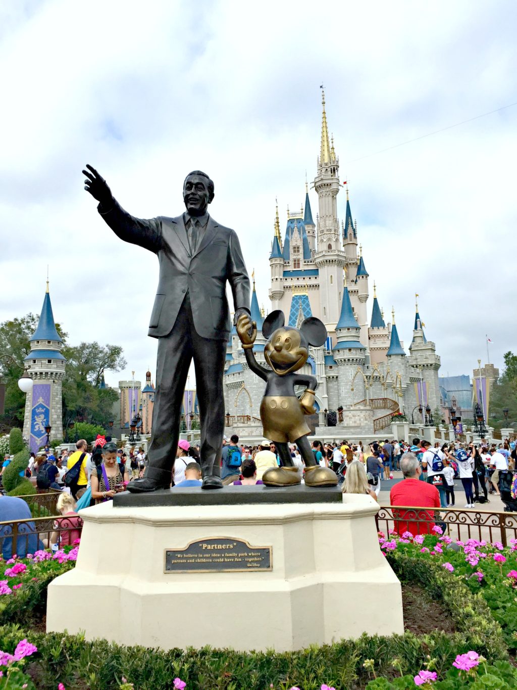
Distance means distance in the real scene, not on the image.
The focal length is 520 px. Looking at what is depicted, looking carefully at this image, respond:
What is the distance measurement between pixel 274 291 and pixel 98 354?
21121 millimetres

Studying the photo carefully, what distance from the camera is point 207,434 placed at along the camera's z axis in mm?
4297

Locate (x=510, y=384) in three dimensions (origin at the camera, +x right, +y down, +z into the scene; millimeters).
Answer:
(25720, 4068, 52812)

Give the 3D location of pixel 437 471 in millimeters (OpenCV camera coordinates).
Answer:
(3564, 2514, 10312)

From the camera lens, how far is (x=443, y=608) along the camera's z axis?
372cm

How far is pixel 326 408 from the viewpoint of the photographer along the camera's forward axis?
47.9 m

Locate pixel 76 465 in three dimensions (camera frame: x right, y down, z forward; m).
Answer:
(-2.67, 1.77, 7.61)

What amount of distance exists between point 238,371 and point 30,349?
61.5 feet

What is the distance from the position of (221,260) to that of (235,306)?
40 centimetres

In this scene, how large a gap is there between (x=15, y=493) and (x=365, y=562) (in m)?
6.13

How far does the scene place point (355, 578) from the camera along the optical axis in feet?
11.0

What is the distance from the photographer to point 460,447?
585 inches

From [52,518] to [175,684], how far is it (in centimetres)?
304

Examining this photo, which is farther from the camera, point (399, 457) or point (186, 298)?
point (399, 457)

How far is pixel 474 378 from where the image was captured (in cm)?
4522

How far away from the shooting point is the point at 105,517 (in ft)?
11.4

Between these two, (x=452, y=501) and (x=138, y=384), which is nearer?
(x=452, y=501)

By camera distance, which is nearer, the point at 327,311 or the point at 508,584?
the point at 508,584

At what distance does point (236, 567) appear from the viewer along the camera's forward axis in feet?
10.7

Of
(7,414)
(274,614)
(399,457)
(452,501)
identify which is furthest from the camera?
(7,414)

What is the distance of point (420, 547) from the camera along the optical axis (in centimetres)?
511

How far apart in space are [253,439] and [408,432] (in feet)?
34.0

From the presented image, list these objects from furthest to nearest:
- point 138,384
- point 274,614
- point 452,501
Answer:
point 138,384 > point 452,501 > point 274,614
